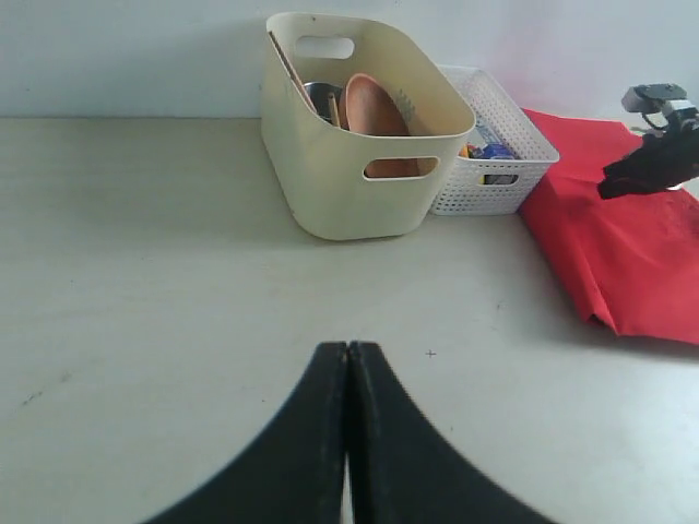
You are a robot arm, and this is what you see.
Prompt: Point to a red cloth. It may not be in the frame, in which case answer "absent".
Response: [622, 250]

